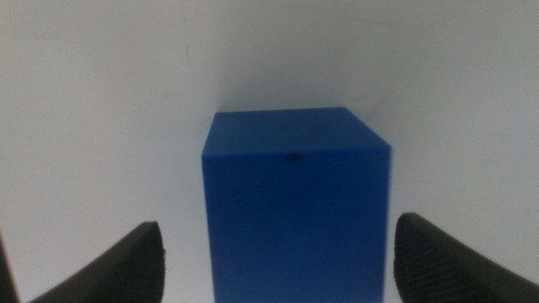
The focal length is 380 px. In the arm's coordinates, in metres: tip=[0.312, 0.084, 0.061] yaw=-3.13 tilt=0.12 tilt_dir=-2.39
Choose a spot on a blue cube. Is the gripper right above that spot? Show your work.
Blue cube: pixel (294, 202)
Spot straight below the gripper: (281, 250)
Error right in the picture ~ 0.003 m
Error up in the picture ~ 0.019 m
Picture right, in the arm's axes = (cos(yaw), sin(yaw)) = (cos(-3.13), sin(-3.13)) = (-1.000, -0.012)
Picture up, in the arm's axes = (-sin(yaw), cos(yaw)) = (0.012, -1.000)
Move = error right * picture right + error up * picture up = 0.003 * (-1.000, -0.012) + 0.019 * (0.012, -1.000) = (-0.003, -0.019) m
Goal = tip + move = (0.312, 0.084) + (-0.003, -0.019) = (0.309, 0.065) m
Distance to move = sqrt((-0.003)**2 + (-0.019)**2) = 0.019 m
Lined up (within 0.02 m)? 0.019 < 0.02, so yes
